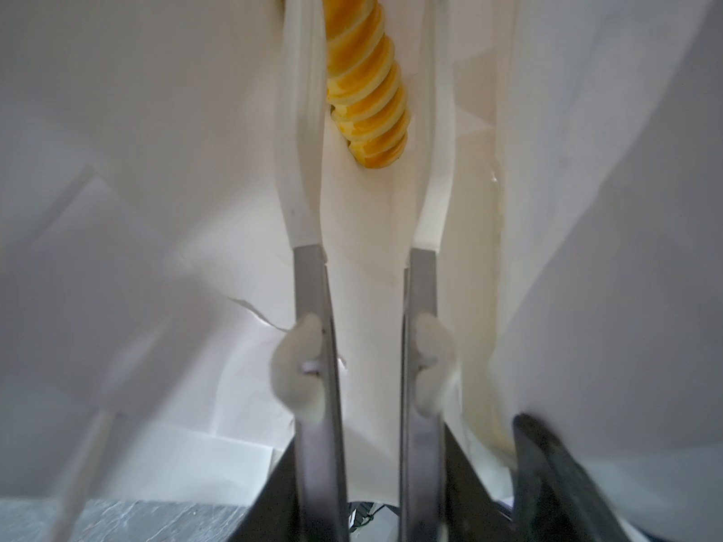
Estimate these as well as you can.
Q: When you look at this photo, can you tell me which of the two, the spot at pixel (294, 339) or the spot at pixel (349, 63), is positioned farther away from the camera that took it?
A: spot at pixel (349, 63)
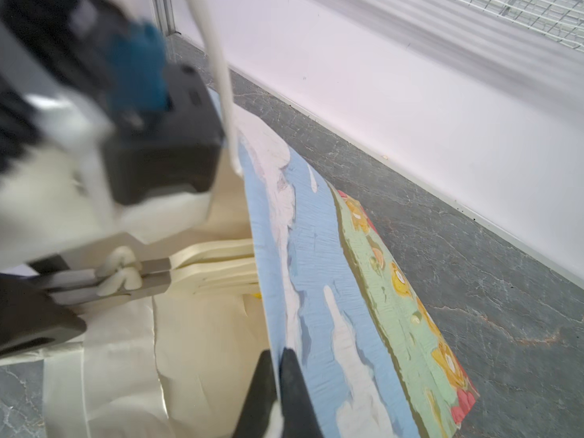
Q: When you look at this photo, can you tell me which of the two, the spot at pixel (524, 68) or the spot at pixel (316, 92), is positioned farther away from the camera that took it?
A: spot at pixel (316, 92)
